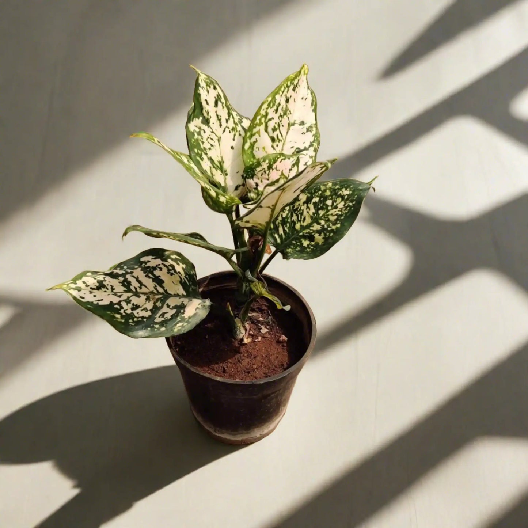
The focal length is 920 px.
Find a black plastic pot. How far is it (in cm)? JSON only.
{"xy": [245, 398], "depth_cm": 82.3}
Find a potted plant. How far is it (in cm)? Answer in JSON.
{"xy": [240, 302], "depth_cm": 83.0}
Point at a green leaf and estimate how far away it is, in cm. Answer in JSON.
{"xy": [143, 294], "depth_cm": 74.8}
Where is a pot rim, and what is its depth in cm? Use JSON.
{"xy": [262, 379], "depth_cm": 79.9}
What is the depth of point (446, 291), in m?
1.08
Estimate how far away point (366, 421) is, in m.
0.95
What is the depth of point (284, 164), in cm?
74.7
